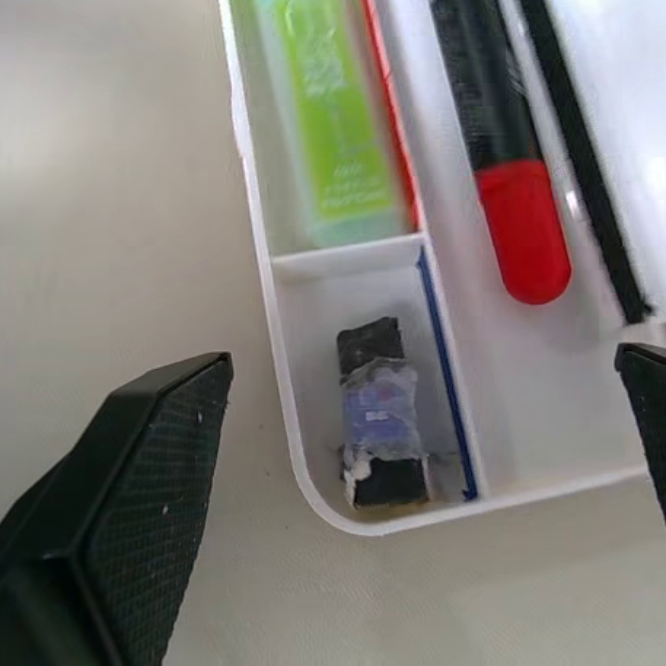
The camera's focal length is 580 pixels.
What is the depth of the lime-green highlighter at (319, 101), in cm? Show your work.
Physical span ≈ 2.5 cm
Edge pixels: (278, 110), (374, 91)
Span in the image = √((374 - 278)² + (110 - 91)²) = 98 px
Distance from the camera = focal length · physical span / span in the image = 580 · 2.5 / 98 = 14.8 cm
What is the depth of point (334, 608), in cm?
12.5
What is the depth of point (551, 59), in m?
0.154
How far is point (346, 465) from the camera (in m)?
0.127
